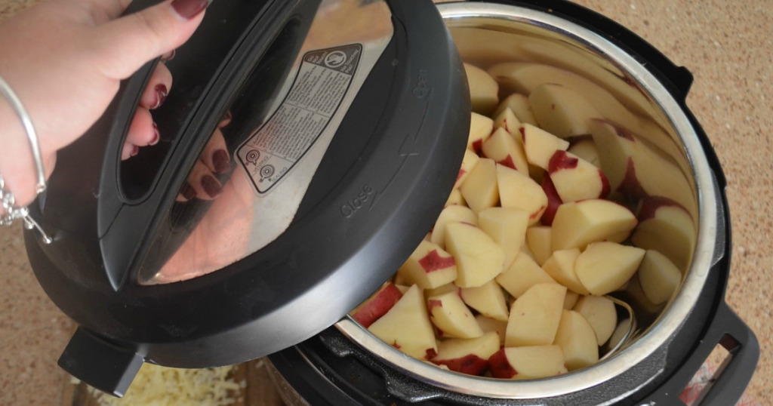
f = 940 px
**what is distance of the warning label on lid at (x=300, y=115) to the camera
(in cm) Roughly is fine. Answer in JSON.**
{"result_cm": 51}

